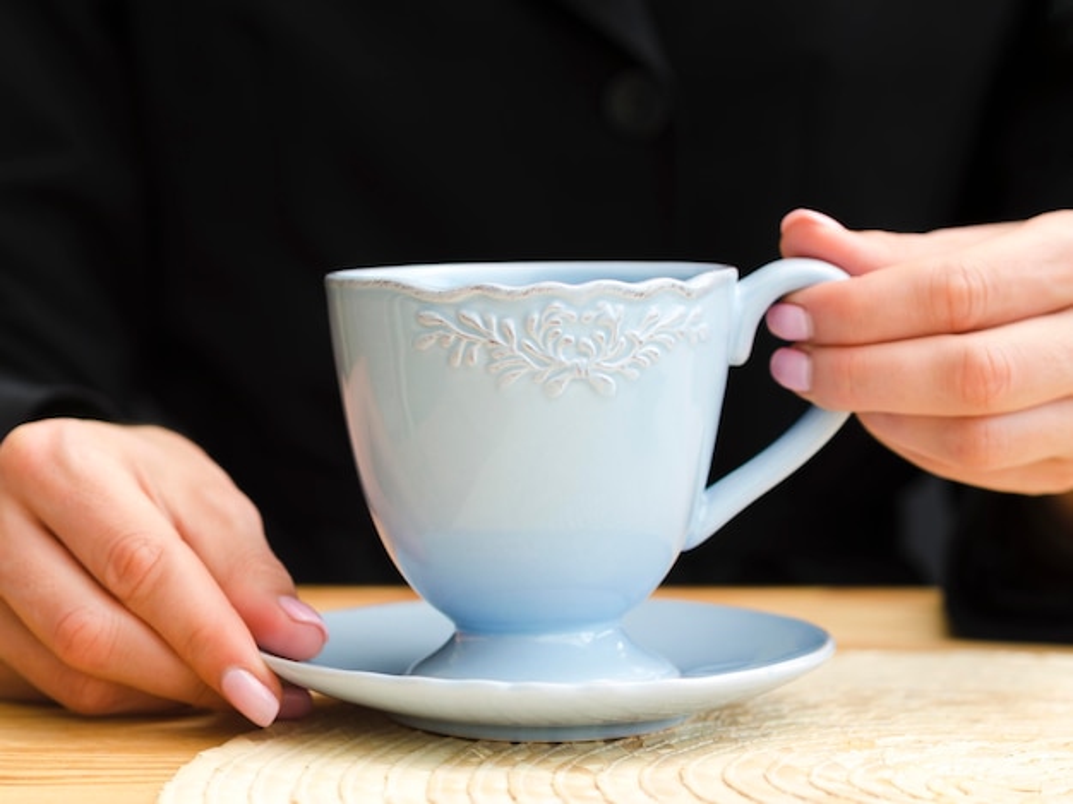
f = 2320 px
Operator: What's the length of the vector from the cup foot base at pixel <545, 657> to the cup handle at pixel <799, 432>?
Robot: 9.7 centimetres.
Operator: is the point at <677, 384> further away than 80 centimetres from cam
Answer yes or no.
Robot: No.
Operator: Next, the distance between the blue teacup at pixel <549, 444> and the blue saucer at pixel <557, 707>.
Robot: 6.8 centimetres.
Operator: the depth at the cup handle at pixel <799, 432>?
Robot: 65.2 centimetres.
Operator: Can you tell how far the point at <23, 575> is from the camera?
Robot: 62.3 centimetres.
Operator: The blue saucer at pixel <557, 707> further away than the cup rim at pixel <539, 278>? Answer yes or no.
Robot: No.
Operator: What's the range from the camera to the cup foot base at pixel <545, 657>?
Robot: 62.6 centimetres.
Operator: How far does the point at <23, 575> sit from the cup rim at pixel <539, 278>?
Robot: 16.3 centimetres.
